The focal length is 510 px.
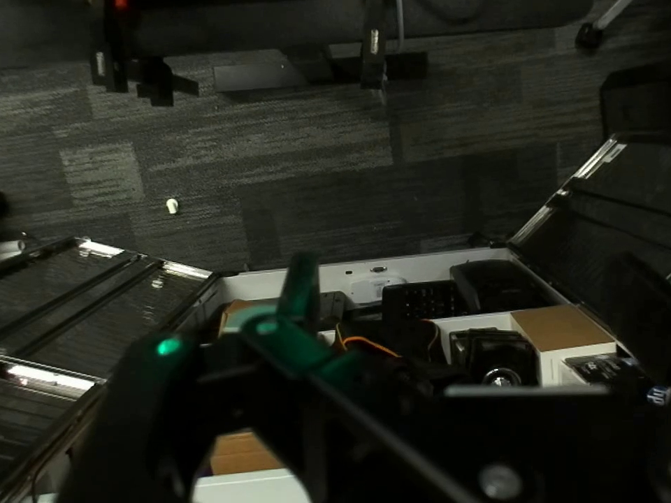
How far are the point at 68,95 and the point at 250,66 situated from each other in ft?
1.398

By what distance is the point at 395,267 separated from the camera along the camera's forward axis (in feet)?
3.427

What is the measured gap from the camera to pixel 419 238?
1.176m

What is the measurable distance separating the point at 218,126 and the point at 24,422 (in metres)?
0.687

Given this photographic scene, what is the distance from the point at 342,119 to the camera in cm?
113.8

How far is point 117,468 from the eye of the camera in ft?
0.257

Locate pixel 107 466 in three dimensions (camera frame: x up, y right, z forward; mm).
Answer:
(-32, -33, 79)

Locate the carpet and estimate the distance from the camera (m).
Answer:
[321, 154], 1.157 m

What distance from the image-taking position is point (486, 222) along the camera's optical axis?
3.797 feet

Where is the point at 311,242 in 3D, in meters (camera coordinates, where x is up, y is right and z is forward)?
(0.022, -0.054, 1.199)

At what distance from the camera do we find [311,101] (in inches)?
44.75

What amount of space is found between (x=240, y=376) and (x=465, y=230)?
3.644 feet

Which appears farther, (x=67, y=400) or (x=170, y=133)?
(x=170, y=133)

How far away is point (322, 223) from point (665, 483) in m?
1.129

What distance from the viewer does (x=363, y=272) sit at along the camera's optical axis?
1048 mm

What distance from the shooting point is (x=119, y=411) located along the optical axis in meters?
0.091

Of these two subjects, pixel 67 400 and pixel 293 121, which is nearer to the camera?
pixel 67 400

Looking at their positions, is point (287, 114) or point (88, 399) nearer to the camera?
point (88, 399)
